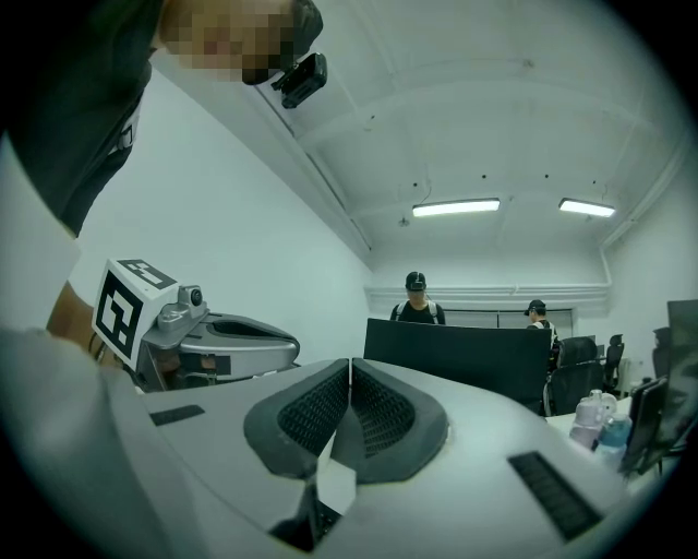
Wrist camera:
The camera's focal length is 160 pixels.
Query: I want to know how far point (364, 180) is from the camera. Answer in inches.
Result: Roughly 96.1 inches.
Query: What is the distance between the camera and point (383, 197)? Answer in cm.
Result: Roughly 265.5 centimeters.
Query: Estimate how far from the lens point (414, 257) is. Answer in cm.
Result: Roughly 318.9 centimeters.
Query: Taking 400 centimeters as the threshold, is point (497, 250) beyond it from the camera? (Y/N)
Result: N.
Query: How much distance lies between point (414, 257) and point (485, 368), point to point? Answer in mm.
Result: Roughly 3056 millimeters.
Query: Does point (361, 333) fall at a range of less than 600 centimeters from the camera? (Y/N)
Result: Y.
